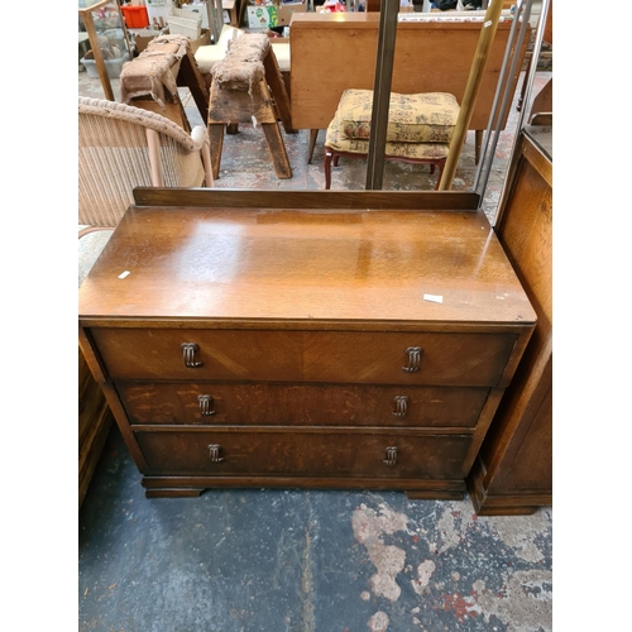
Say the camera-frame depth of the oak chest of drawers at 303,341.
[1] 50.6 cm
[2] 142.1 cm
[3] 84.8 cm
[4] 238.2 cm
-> 2
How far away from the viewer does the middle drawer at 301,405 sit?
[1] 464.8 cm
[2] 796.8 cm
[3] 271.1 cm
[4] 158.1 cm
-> 4
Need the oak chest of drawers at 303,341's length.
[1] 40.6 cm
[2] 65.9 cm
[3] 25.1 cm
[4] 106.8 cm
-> 4
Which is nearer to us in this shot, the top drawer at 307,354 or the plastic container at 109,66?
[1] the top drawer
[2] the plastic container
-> 1
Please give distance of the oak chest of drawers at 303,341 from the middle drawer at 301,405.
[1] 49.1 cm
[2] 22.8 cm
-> 2
